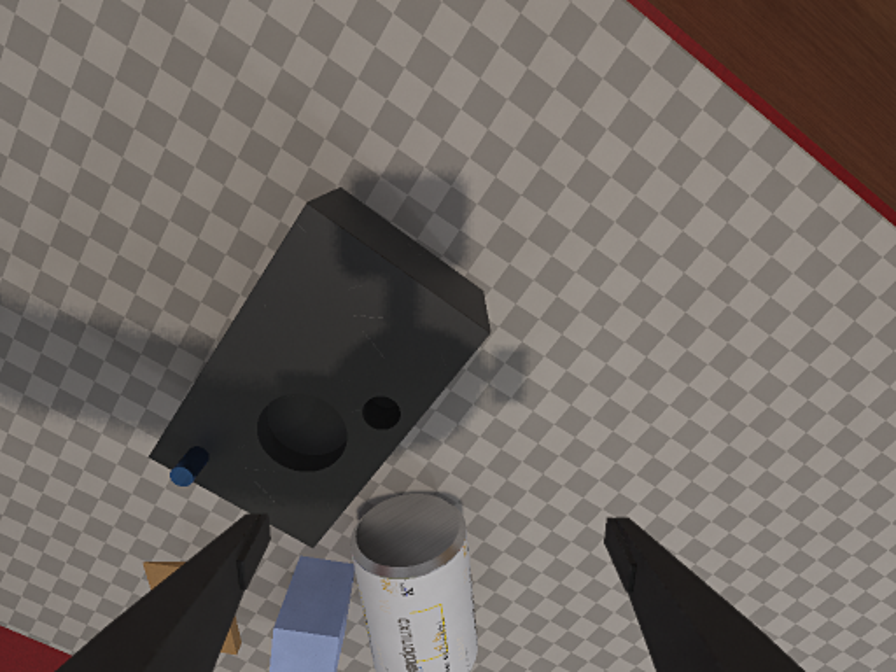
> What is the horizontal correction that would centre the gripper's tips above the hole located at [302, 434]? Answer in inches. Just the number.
3.6
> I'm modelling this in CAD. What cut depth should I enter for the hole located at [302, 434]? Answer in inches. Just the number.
0.6
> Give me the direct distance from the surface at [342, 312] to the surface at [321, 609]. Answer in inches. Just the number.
8.8
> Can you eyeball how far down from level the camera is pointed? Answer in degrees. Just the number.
69
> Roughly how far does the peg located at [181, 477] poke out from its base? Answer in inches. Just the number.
0.7
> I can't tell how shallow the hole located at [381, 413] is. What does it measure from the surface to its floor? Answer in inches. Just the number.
0.9
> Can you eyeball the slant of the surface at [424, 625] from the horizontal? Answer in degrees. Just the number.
12
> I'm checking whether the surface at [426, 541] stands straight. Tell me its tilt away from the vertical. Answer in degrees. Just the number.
0
